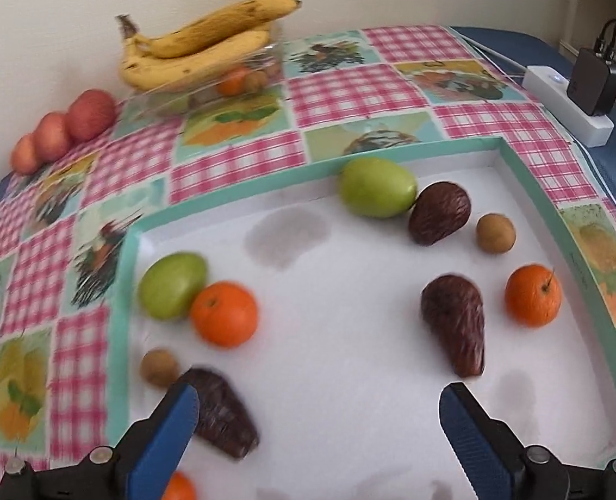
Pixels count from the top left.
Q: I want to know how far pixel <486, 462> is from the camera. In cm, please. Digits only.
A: 6.4
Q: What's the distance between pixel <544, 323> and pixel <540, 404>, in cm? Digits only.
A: 4.6
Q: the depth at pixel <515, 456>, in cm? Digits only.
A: 5.8
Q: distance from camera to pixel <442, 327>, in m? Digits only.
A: 0.154
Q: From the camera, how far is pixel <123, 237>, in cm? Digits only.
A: 26.7
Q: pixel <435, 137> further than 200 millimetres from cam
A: Yes.
